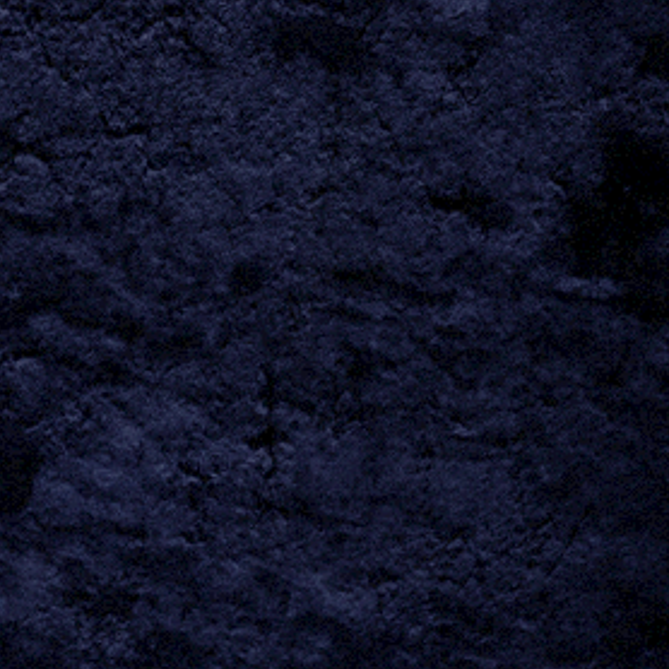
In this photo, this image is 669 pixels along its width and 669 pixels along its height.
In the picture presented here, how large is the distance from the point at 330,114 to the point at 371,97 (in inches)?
3.3

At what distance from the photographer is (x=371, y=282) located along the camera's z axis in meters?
1.60

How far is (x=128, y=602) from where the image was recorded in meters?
1.71

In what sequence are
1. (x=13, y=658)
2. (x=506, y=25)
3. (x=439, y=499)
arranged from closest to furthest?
(x=506, y=25)
(x=439, y=499)
(x=13, y=658)

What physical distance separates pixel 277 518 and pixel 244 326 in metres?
0.43

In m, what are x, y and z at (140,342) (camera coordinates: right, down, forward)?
(-0.40, 0.03, 1.65)

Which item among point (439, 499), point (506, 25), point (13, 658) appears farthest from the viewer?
point (13, 658)

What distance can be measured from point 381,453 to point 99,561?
69 cm

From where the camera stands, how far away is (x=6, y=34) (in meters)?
1.60

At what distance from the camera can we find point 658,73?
1.52 meters

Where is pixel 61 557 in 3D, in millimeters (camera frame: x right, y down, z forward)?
(-616, 511, 1712)

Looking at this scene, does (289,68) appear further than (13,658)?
No

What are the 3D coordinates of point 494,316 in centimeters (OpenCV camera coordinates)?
(33, -3, 158)

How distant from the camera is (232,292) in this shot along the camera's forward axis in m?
1.62

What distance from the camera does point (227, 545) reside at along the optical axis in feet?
5.51

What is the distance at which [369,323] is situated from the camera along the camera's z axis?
1605 mm

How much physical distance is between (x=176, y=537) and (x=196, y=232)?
66cm

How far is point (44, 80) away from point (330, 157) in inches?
22.6

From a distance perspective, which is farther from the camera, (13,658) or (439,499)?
(13,658)

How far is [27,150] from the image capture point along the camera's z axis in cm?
162

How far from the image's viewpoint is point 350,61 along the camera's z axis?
1558mm

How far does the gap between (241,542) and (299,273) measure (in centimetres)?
60
